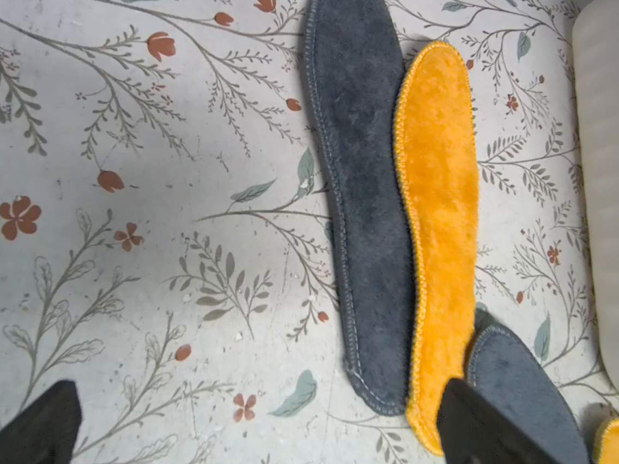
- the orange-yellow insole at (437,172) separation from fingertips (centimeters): 19
